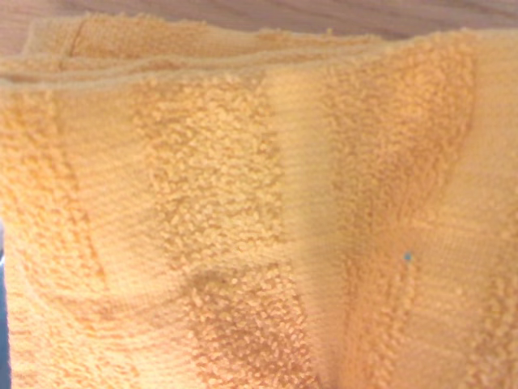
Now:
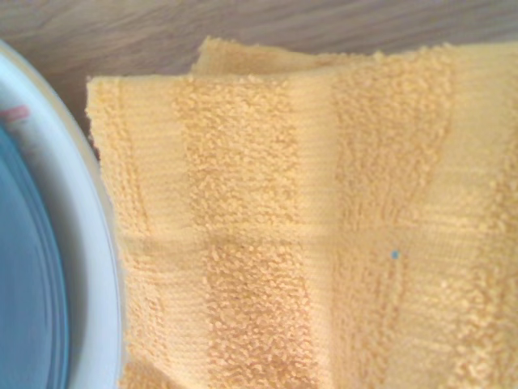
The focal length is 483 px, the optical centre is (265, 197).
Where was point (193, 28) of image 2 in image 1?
out of view
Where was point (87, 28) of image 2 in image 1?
out of view
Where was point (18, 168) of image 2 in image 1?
out of view
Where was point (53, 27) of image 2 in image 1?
out of view
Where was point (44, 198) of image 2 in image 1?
out of view
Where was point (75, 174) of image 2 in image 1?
out of view
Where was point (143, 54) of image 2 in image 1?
out of view
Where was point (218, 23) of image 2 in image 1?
out of view
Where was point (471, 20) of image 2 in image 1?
out of view
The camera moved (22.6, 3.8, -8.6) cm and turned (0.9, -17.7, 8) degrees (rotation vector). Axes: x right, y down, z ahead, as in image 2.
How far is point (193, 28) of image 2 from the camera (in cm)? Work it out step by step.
Same point in image 1: out of view, so can't triangulate
Depth by eye ≈ 19.0 cm
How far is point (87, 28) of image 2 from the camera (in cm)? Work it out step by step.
Same point in image 1: out of view, so can't triangulate
Depth by eye ≈ 20.7 cm
